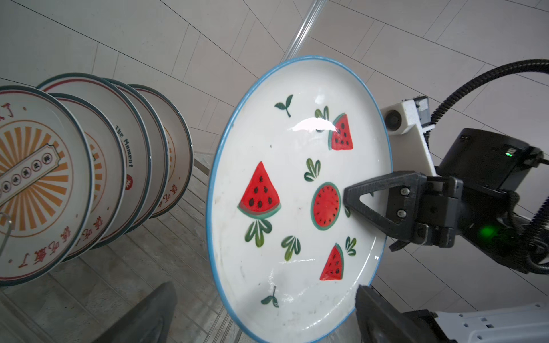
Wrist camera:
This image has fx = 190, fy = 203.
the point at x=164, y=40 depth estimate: 0.48 meters
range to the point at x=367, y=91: 0.17 meters
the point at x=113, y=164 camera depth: 0.21 meters
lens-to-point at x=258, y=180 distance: 0.12 meters
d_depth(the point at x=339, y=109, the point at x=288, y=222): 0.02 meters
